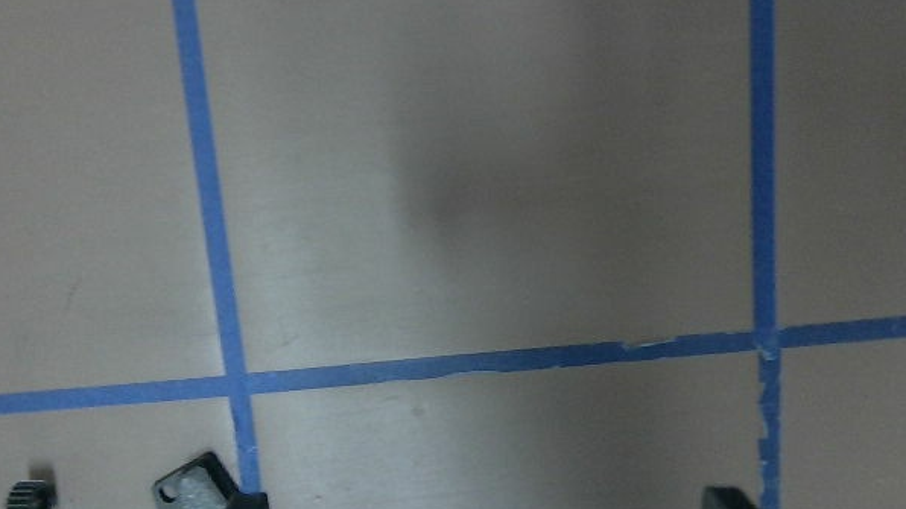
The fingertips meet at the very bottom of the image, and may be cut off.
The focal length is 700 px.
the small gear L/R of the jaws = Left.
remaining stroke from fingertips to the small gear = 16.2 cm.
